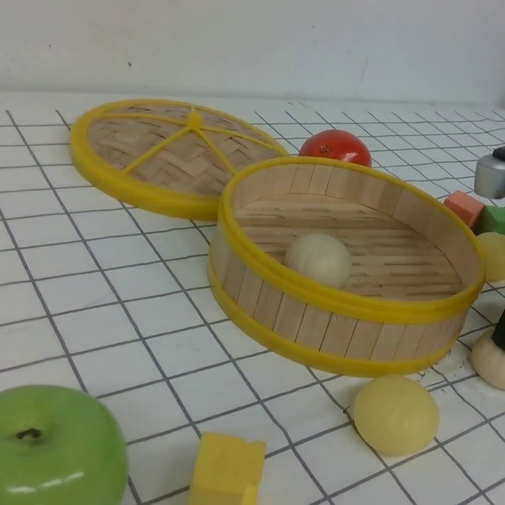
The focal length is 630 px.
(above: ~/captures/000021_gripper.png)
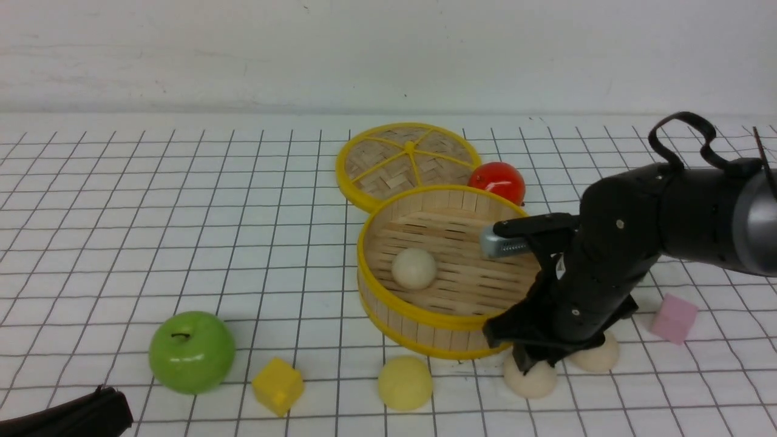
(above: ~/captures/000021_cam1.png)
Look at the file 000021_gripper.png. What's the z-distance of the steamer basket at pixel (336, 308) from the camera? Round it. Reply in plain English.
Maybe 0.42 m.
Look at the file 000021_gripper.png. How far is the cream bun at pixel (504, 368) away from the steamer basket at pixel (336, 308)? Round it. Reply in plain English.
I get 0.15 m.
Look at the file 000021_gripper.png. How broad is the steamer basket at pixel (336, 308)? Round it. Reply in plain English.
That'd be about 0.20 m.
